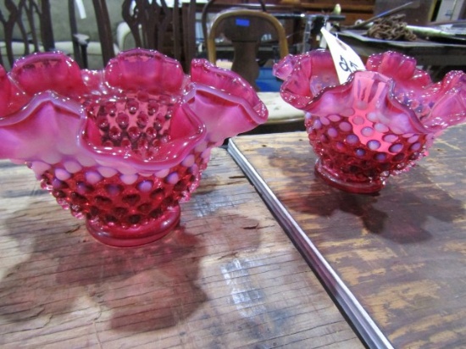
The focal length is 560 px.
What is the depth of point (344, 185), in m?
0.509
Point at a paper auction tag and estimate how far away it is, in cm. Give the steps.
Location: (342, 56)
Edges: (324, 28), (352, 72)
Apparent span = √((352 − 324)² + (72 − 28)²) = 52 px
Physical span ≈ 4.6 cm
Depth = focal length × physical span ÷ apparent span = 560 × 4.6 ÷ 52 = 49.5 cm
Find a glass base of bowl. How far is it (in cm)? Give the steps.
Location: (135, 232)
Edges: (94, 238), (179, 222)
Apparent span = √((179 − 94)² + (238 − 222)²) = 86 px
Physical span ≈ 6.5 cm
Depth = focal length × physical span ÷ apparent span = 560 × 6.5 ÷ 86 = 42.3 cm
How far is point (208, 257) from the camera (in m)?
0.420
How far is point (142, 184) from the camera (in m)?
0.380
